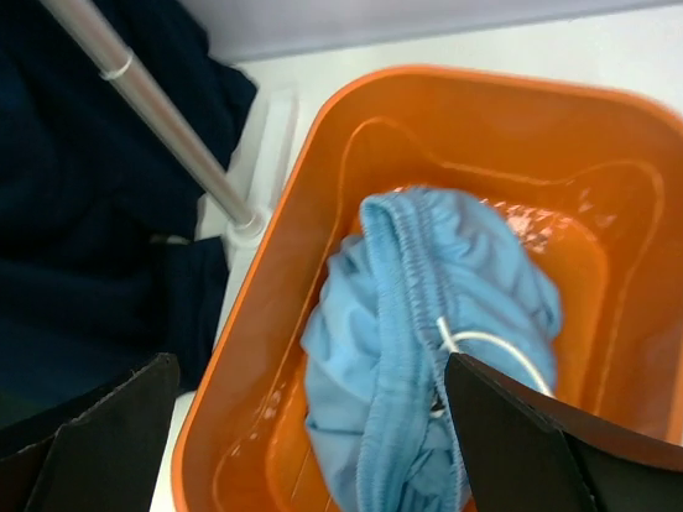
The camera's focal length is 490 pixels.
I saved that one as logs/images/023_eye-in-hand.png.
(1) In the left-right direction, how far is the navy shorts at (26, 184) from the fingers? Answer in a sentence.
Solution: The left-right offset of the navy shorts at (26, 184) with respect to the end effector is 7.3 inches left.
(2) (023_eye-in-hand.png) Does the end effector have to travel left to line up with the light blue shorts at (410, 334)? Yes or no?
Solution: no
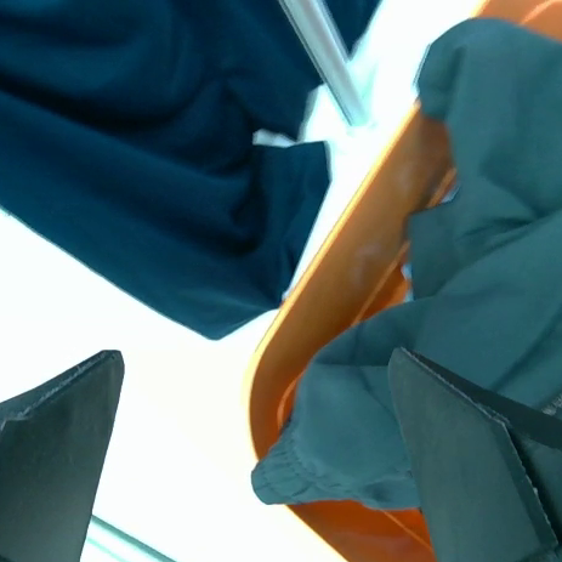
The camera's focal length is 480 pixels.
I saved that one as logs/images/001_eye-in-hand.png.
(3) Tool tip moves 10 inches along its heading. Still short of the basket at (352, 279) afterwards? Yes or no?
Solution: no
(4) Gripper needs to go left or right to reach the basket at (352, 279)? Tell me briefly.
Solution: The basket at (352, 279) is positioned to the gripper's right.
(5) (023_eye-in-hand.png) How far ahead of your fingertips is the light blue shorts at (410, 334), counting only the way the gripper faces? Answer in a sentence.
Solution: Only counting the approach direction, the light blue shorts at (410, 334) are forward of the fingertip plane by 5.8 inches.
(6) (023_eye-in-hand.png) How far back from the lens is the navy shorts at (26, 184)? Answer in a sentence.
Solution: The navy shorts at (26, 184) are at a depth of 12.3 inches.
